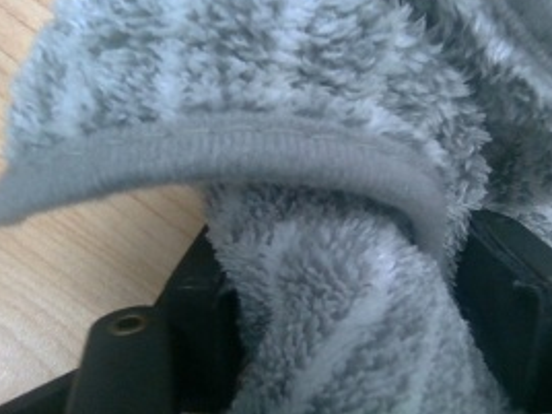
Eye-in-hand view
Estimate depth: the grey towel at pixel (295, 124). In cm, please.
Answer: 6.6
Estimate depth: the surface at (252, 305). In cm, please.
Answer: 7.3
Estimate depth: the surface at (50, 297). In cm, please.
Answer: 12.7
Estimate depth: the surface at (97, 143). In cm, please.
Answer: 7.0
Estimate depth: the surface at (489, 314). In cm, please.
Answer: 7.7
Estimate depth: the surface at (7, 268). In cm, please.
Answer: 13.0
